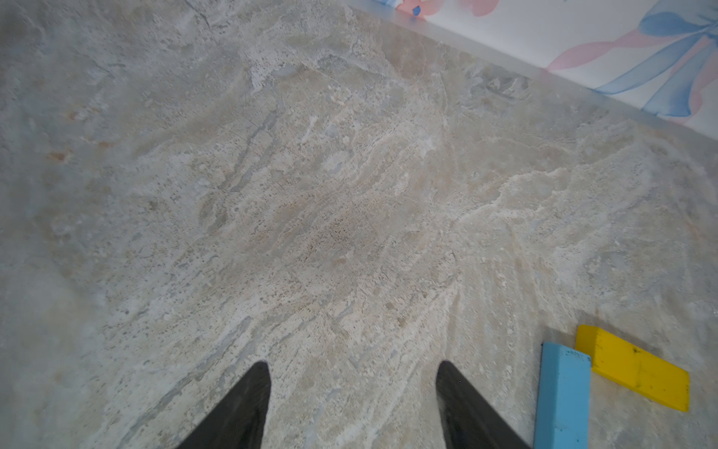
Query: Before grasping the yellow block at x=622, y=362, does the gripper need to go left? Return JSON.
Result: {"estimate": false}
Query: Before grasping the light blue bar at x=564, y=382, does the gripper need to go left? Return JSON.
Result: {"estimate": false}
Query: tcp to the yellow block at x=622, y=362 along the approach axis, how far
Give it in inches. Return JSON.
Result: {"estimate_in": 2.6}
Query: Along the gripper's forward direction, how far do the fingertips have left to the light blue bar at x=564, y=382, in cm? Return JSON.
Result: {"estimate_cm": 5.3}
